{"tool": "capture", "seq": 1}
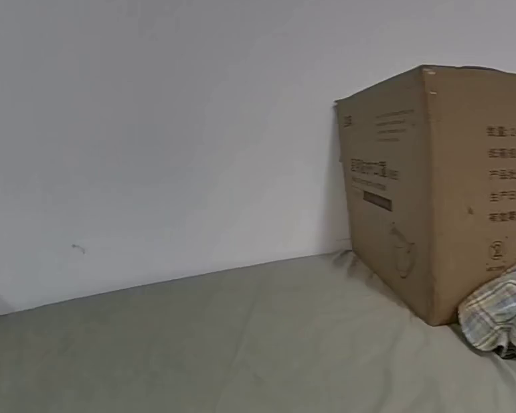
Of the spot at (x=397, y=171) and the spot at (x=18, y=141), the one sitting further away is the spot at (x=18, y=141).
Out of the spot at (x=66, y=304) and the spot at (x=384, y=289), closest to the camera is the spot at (x=384, y=289).
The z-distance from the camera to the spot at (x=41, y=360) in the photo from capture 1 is 777 millimetres.
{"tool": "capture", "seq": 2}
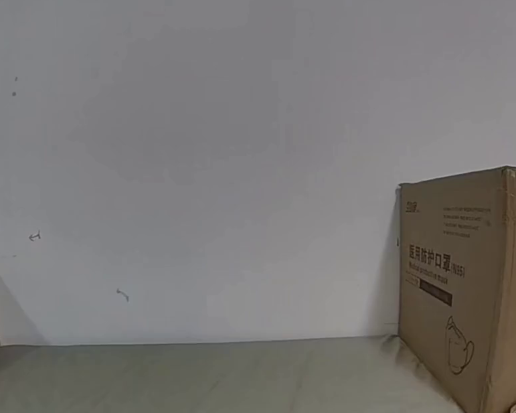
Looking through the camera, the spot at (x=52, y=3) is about 1242 millimetres away.
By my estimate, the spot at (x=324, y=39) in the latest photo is 1186 millimetres from the camera.
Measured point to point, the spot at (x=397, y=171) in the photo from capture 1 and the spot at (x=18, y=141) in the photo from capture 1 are 1186 millimetres apart.
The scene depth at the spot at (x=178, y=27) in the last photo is 1213 millimetres.
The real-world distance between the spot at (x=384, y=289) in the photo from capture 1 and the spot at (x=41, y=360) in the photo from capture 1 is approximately 868 millimetres.
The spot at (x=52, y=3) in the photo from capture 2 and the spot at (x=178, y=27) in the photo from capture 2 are 558 millimetres apart.
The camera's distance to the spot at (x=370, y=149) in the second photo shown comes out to 1179 millimetres.
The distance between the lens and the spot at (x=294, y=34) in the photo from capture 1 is 1162 millimetres.
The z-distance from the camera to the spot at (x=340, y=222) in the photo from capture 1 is 1266 millimetres.
